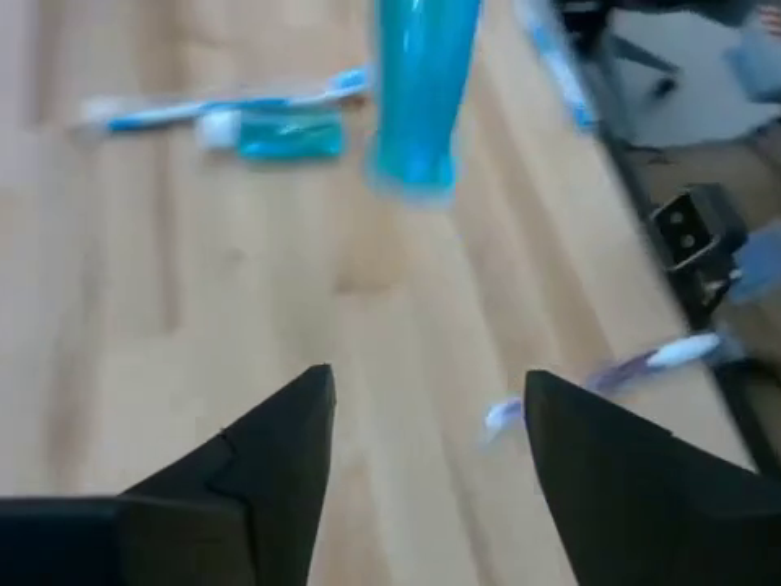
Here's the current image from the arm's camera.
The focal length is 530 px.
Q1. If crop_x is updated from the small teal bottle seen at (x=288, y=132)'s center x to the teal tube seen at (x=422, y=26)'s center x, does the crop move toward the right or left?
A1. right

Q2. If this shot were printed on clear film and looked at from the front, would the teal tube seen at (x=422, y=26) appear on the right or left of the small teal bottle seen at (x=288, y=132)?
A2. right

